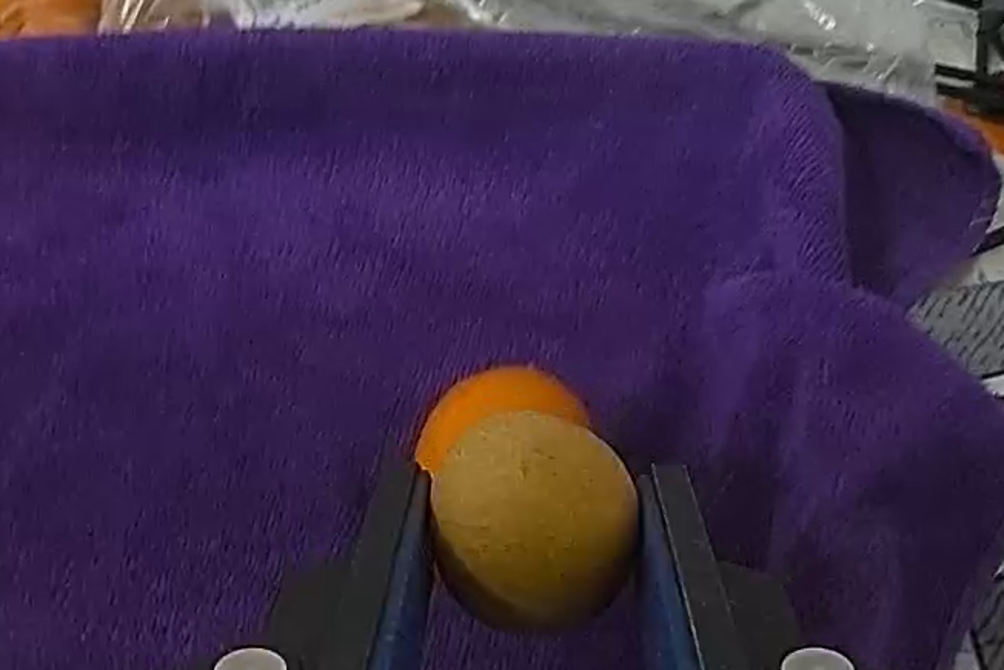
(1) For the log: distance between the tan round fruit seen at (533,515) and the purple towel seen at (205,281)? Use inches. Tell me briefly.
Solution: My estimate is 5.4 inches.
(2) Tell me the distance from the viewpoint to the tan round fruit. Use inches. Tell me briefly.
Solution: Its depth is about 4.0 inches.
(3) How broad is the tan round fruit? Use inches. Tell me briefly.
Solution: That'd be about 0.9 inches.
(4) What's the distance from my viewpoint to the purple towel? Use inches. Tell me briefly.
Solution: It's 8.4 inches away.
